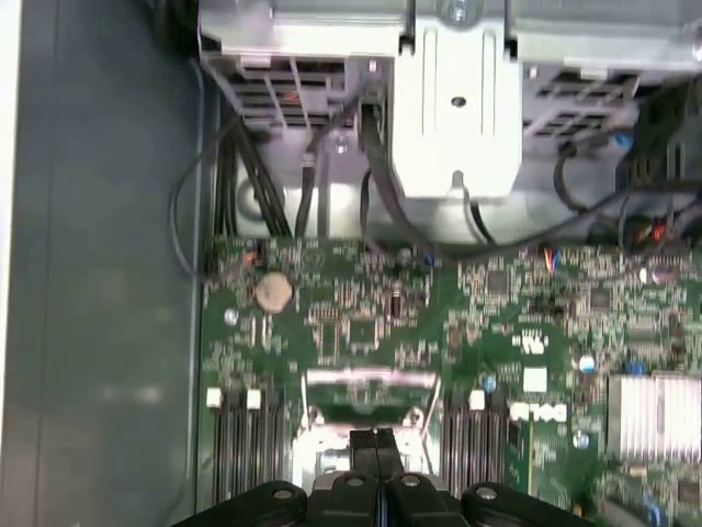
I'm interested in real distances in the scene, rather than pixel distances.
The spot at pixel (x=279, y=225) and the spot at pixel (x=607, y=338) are 195 mm apart.
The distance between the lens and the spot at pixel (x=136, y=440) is 172 mm.
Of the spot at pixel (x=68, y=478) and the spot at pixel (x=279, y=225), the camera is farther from the spot at pixel (x=279, y=225).
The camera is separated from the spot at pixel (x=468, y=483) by 235 mm.
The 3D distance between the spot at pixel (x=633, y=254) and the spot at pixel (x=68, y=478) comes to 271 mm.
